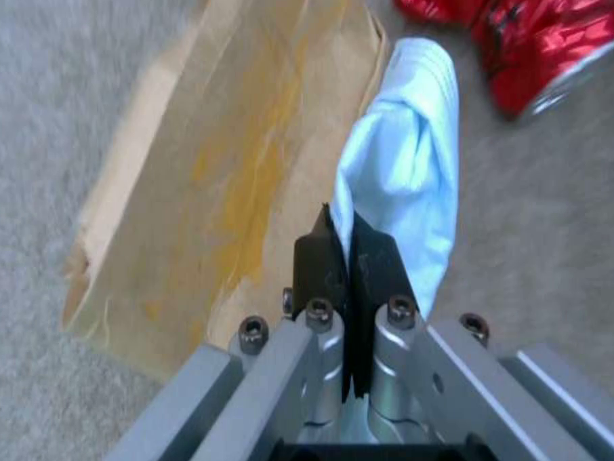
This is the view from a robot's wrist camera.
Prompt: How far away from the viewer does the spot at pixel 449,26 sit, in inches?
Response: 8.2 in

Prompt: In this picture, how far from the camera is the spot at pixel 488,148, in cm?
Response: 19.5 cm

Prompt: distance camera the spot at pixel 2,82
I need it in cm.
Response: 22.1 cm

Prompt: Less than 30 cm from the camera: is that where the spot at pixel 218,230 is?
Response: yes

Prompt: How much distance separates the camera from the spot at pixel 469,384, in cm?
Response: 6.8 cm

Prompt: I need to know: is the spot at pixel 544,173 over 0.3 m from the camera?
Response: no

